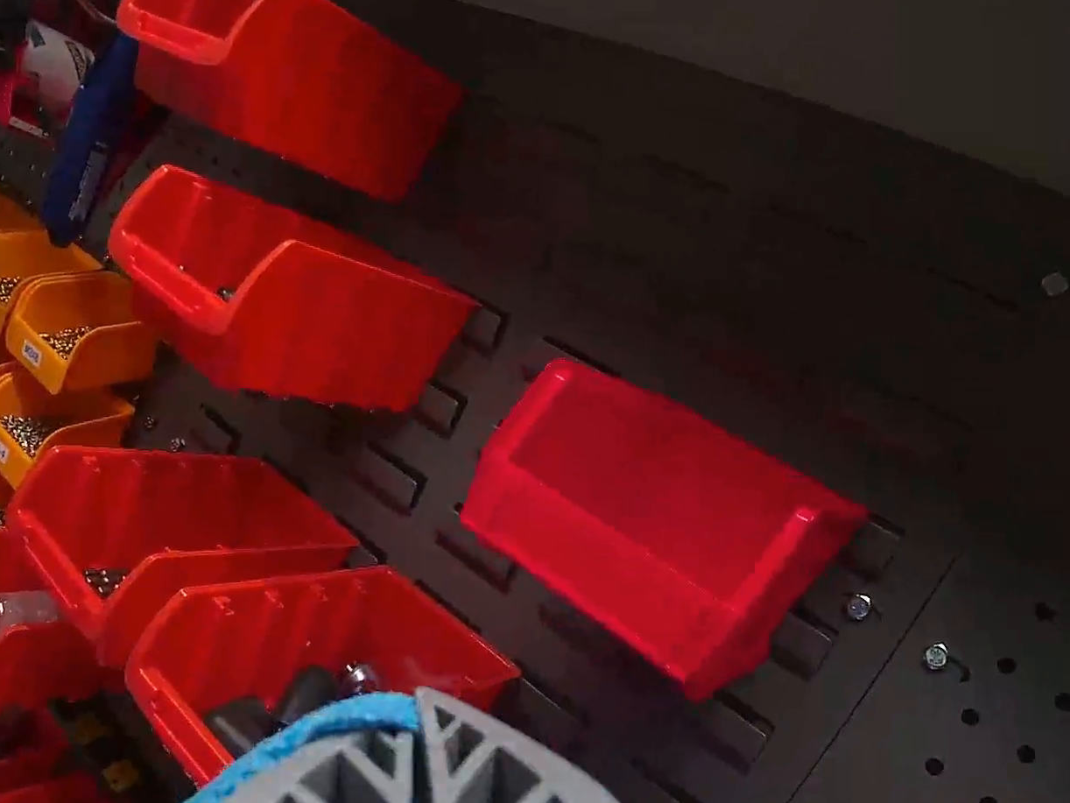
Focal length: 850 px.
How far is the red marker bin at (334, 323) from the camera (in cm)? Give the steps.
True span ≈ 17.3 cm
Edges: (109, 240), (434, 369)
Apparent span = sqrt((434 - 109)^2 + (369 - 240)^2) = 350 px
Depth = focal length * true span / apparent span = 850 * 17.3 / 350 = 42.0 cm
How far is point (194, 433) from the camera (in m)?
0.59
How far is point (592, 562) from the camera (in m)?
0.27
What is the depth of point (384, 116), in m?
0.44
